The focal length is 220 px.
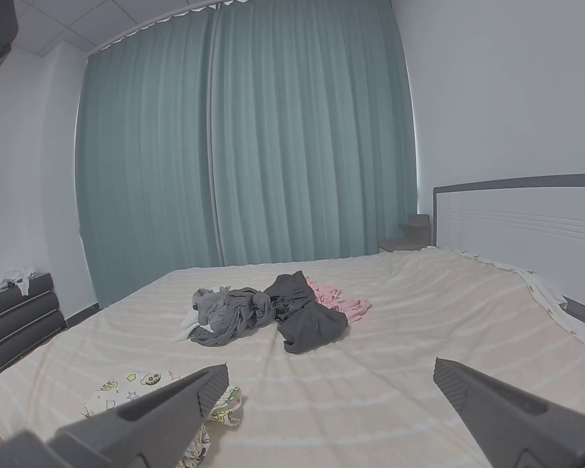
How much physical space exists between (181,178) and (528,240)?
2.284m

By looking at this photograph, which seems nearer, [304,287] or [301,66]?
[304,287]

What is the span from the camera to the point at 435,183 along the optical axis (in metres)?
1.403

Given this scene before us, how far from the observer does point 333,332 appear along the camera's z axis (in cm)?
52.6

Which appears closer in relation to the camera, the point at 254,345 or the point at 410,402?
the point at 410,402

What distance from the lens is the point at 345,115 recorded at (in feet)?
5.481

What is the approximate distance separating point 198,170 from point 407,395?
1.955 m

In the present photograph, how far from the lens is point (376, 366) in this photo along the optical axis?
0.410m

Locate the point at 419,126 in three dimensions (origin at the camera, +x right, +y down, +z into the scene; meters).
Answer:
(1.001, -0.905, 1.542)

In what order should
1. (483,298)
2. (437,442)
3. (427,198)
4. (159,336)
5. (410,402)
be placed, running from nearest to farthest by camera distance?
(437,442) → (410,402) → (483,298) → (159,336) → (427,198)

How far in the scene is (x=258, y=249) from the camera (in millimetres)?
1830

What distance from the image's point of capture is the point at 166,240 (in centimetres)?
189.0

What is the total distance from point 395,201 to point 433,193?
397 mm

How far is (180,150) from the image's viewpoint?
1.774 m

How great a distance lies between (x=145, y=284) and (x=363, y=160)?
2314mm

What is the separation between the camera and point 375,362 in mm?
423

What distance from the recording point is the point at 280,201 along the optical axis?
1765 mm

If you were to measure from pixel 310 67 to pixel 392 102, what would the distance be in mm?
752

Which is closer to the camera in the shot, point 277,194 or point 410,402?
point 410,402

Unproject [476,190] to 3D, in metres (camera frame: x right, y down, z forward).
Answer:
(0.966, -0.257, 0.930)

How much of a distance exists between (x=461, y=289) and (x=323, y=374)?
0.535 m

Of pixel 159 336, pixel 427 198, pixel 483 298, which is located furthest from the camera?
pixel 427 198

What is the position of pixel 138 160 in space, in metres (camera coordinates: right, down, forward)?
(-1.416, -0.688, 1.806)
